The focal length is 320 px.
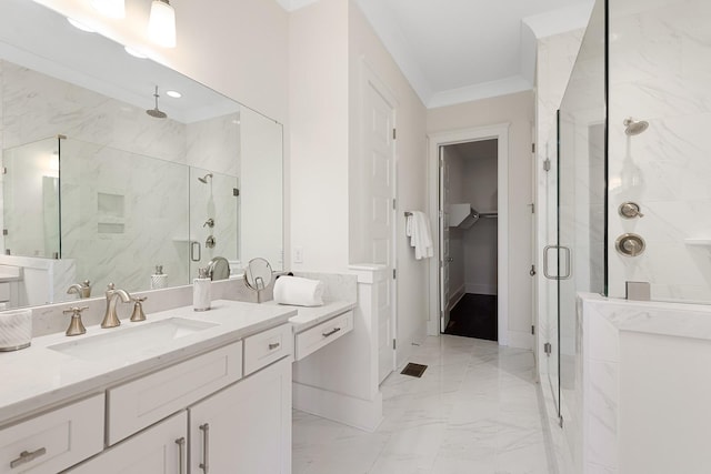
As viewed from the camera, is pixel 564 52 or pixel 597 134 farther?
pixel 564 52

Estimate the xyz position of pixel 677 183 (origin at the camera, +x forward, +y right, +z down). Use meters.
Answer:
(2.00, 2.00, -0.33)

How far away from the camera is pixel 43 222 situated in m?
1.10

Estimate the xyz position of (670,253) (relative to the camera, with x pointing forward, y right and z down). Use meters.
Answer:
(2.01, 1.96, 0.10)

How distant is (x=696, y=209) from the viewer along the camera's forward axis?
6.48 ft

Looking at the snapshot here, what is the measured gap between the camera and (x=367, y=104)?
240 cm

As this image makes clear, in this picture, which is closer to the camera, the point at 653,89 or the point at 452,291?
the point at 653,89

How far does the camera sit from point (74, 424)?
72 centimetres

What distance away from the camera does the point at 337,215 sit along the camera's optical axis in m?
2.13

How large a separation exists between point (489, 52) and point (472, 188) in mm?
3649

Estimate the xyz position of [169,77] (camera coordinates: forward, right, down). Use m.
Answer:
(1.52, -0.88, -0.76)

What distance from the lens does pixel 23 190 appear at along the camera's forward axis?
106 centimetres

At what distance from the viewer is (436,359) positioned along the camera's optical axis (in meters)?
3.15

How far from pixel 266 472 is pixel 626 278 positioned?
5.55 feet

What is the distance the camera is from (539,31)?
2.56 m

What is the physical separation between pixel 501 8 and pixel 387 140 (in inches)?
50.4

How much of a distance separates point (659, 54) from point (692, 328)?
6.02ft

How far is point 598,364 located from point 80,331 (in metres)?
1.79

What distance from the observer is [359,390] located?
6.71ft

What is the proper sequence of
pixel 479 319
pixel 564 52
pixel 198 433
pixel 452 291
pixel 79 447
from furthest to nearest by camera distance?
pixel 452 291 → pixel 479 319 → pixel 564 52 → pixel 198 433 → pixel 79 447

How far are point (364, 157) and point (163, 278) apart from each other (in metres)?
1.51

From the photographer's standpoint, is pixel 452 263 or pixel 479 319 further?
pixel 452 263

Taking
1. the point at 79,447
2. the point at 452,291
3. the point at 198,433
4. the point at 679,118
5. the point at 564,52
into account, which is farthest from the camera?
the point at 452,291
